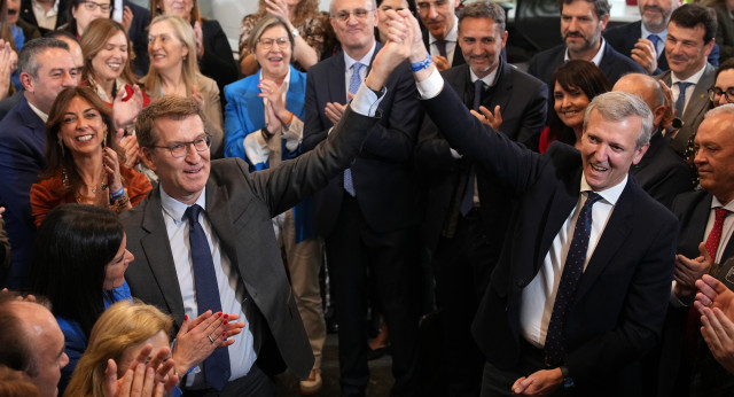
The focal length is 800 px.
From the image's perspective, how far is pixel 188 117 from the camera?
276 centimetres

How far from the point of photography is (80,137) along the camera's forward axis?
3367mm

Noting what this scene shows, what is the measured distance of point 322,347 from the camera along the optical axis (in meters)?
4.61

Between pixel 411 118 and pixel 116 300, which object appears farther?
pixel 411 118

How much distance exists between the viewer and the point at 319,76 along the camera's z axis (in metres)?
4.23

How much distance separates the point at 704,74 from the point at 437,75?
7.42 ft

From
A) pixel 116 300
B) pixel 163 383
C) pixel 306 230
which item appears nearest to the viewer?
pixel 163 383

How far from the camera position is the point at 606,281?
8.80ft

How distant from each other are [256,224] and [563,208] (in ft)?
3.48

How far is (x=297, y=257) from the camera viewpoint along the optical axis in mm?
4398

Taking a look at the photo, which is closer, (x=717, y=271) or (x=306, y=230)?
(x=717, y=271)

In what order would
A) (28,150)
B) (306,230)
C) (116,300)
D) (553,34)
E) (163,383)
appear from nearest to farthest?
(163,383) → (116,300) → (28,150) → (306,230) → (553,34)

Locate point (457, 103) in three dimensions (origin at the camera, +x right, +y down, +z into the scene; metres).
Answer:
(0.31, -0.32, 2.74)

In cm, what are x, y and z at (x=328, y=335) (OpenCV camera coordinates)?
(-24, 84, 494)

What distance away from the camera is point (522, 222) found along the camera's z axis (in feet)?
9.27

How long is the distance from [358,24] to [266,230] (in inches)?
68.1

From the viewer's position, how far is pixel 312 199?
429cm

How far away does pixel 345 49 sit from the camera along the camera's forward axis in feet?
13.9

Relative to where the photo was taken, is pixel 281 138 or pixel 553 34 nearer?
pixel 281 138

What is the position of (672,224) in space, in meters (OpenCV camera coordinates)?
(1.02, 0.09, 2.67)

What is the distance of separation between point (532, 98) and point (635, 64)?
84 centimetres

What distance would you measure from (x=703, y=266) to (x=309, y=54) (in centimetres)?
279

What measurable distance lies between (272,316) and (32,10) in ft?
12.9
